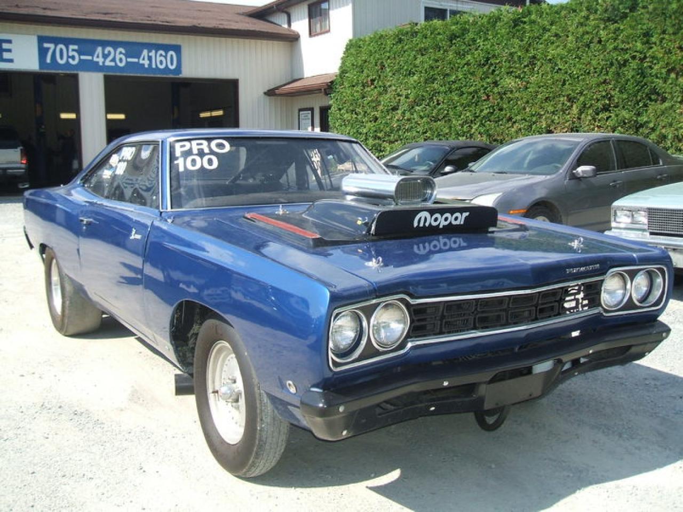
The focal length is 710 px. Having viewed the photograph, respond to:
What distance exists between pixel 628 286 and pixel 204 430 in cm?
209

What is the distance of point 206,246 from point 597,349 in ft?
5.90

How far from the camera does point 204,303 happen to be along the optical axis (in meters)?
3.09

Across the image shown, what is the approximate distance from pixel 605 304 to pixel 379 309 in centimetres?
123

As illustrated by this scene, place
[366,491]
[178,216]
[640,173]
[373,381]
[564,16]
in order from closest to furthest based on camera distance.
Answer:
[373,381]
[366,491]
[178,216]
[640,173]
[564,16]

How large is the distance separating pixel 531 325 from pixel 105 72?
18331mm

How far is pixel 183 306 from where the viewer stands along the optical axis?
341cm

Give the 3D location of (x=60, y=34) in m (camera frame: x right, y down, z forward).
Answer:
(-7.24, -5.72, 18.28)

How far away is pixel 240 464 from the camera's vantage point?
3051 millimetres

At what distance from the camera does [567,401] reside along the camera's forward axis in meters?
4.13

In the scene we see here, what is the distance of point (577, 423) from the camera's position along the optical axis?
3832 millimetres

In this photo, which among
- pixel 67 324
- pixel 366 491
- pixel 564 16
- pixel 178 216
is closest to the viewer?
pixel 366 491

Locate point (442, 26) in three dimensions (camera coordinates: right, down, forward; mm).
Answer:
(2034, -4634, 14336)

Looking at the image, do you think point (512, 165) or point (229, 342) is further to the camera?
point (512, 165)

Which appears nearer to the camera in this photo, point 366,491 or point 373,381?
point 373,381

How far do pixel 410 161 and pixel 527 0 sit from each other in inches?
588

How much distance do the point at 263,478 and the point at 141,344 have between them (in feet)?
7.74

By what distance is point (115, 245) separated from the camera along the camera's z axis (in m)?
4.04

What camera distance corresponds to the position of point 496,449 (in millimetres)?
3508

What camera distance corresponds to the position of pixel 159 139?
4.17 m

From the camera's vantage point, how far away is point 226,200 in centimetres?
394

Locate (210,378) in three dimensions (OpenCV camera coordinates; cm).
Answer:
(-61, 57, 328)

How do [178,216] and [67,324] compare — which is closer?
[178,216]
